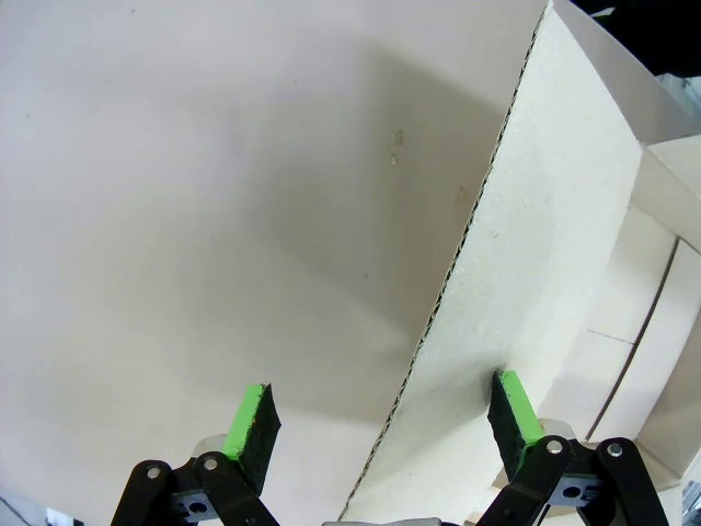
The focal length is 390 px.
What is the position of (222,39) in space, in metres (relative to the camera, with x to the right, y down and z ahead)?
(-0.081, -0.146, 0.197)

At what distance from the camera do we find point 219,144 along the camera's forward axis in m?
0.22

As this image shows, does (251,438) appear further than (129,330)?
No

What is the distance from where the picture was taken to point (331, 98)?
0.734 feet

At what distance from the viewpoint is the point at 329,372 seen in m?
0.28

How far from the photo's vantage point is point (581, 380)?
346mm

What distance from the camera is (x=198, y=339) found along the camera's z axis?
9.92 inches

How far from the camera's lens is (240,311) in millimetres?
253

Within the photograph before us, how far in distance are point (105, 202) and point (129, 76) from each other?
0.08 meters

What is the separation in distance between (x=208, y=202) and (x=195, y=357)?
0.352 feet

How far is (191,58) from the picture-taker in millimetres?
197

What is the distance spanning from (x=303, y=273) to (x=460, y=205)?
0.383ft

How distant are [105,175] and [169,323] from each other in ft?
0.35

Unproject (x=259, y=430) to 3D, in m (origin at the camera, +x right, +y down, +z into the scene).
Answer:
(-0.033, 0.048, 0.121)

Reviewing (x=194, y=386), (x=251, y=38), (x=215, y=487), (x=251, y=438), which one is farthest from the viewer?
(x=194, y=386)

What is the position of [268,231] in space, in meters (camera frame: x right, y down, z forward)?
(-0.056, -0.032, 0.241)

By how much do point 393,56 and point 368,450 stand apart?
0.30 meters

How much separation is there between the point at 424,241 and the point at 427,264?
1.7 centimetres

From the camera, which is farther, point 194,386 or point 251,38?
point 194,386

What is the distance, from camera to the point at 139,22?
180mm

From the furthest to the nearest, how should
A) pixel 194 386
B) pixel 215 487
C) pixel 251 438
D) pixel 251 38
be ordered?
1. pixel 194 386
2. pixel 251 38
3. pixel 251 438
4. pixel 215 487

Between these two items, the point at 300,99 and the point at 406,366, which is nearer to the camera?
the point at 300,99

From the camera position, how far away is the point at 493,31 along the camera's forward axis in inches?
9.02
